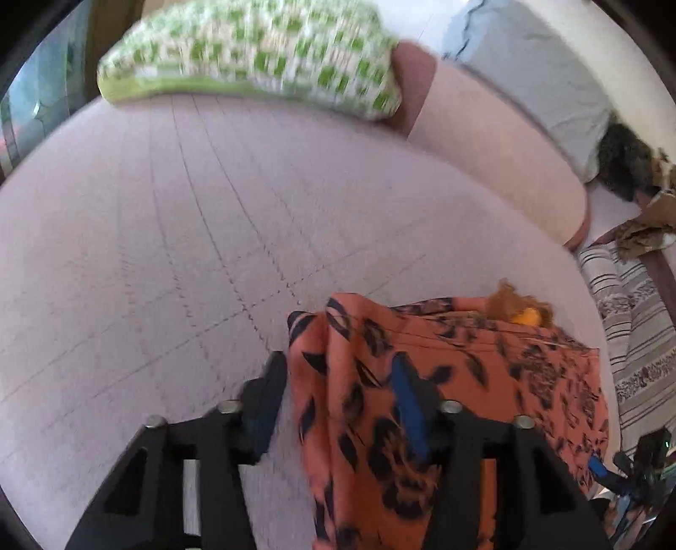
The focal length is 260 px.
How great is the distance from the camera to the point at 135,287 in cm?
13.0

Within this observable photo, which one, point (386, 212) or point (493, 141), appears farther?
point (493, 141)

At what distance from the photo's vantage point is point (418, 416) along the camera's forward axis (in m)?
0.078

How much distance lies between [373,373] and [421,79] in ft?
1.838

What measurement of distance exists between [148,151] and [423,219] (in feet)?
1.055

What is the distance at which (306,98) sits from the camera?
31.9cm

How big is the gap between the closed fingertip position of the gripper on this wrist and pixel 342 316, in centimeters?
2.2

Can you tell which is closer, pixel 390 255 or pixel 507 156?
pixel 390 255

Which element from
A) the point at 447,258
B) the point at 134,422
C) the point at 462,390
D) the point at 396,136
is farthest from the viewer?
the point at 396,136

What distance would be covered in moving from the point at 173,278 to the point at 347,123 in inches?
13.85

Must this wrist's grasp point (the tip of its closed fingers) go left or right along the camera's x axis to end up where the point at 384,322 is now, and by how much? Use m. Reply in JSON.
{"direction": "right", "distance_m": 0.029}

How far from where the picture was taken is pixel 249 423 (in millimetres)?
73

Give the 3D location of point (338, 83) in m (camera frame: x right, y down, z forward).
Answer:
(0.002, -0.304, 0.298)

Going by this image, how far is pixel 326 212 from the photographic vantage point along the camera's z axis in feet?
0.751

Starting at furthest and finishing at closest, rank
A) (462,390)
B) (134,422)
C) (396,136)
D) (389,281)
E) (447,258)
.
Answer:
(396,136) → (447,258) → (389,281) → (462,390) → (134,422)

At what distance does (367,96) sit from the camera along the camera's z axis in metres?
0.323

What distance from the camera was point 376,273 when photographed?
21.2 centimetres

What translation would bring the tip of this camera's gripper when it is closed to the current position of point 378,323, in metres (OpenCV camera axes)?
(0.025, -0.015, 0.020)

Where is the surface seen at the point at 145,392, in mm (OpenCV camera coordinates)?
(-103, 56, 104)

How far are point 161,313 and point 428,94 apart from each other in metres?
0.577

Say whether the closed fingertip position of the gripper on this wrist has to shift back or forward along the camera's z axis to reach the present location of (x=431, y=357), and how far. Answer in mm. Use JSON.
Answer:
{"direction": "forward", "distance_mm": 27}

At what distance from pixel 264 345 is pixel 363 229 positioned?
0.142 meters

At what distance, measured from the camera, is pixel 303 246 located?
0.198 metres

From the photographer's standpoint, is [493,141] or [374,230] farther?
[493,141]

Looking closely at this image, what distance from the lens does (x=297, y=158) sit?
0.259 meters

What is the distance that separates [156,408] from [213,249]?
111 millimetres

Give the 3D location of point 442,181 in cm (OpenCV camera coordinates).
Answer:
(17.5, -17.8, 37.9)
